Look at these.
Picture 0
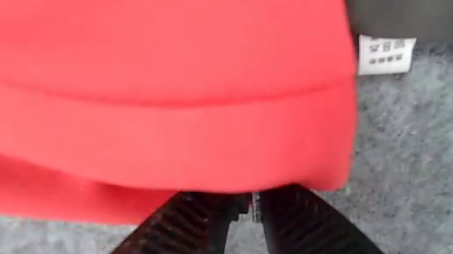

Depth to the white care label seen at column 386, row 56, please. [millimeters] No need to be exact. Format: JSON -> {"answer_mm": 112}
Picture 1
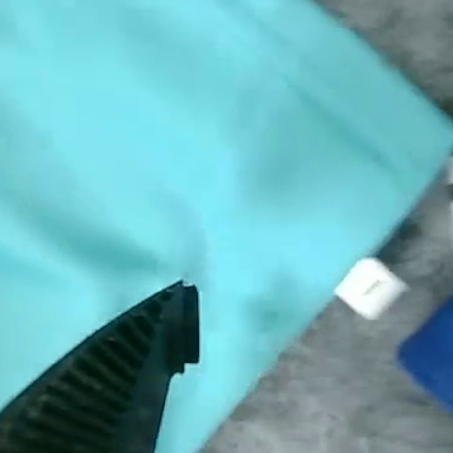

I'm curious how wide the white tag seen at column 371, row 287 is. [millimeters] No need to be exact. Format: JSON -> {"answer_mm": 16}
